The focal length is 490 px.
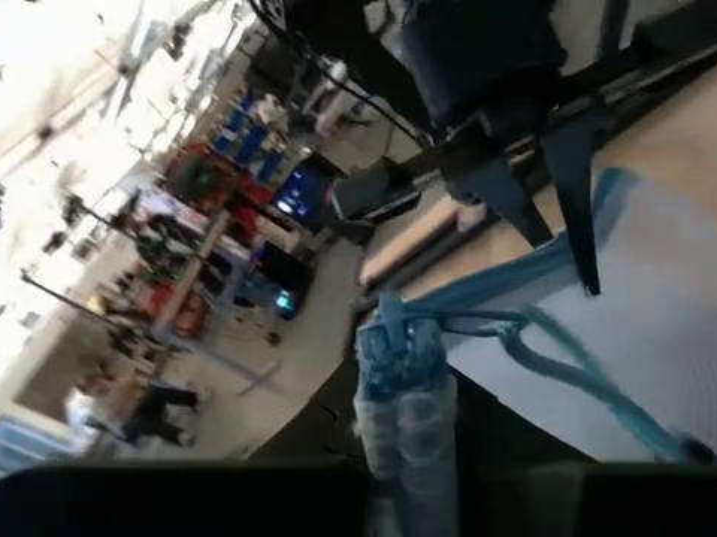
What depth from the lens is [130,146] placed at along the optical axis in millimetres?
4826

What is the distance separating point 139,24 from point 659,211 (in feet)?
17.042

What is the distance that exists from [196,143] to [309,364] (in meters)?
2.694

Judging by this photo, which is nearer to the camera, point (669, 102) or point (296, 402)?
point (669, 102)

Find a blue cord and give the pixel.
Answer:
[568, 372]

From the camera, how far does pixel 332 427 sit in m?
0.066

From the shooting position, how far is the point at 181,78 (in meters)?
5.062

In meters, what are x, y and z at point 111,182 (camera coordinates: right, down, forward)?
(-2.459, -0.853, 4.731)

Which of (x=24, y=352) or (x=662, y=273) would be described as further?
(x=24, y=352)

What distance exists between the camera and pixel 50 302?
14.471ft

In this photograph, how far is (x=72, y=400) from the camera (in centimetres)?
430.4

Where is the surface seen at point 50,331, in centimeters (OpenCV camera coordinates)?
(-286.7, 59.1, 438.6)

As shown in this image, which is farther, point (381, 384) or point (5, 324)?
point (5, 324)

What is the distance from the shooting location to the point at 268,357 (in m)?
4.311

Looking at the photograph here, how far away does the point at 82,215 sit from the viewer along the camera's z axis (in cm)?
461.6

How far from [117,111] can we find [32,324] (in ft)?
7.300

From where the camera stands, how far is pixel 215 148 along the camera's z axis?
4823mm

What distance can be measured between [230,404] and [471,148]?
4509 millimetres
